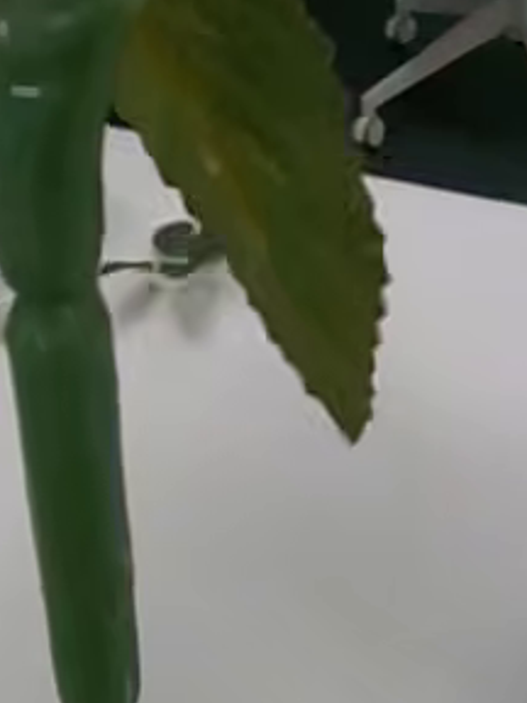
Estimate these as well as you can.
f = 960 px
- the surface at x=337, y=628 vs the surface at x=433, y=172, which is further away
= surface at x=433, y=172
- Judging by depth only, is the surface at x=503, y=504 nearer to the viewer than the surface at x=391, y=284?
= Yes
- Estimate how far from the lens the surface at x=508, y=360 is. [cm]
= 48.2
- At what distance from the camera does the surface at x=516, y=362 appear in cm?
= 47.9
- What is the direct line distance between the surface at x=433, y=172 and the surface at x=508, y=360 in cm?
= 144.5
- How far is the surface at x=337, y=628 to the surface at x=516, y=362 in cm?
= 16.2
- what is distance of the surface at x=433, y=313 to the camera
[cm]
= 52.1
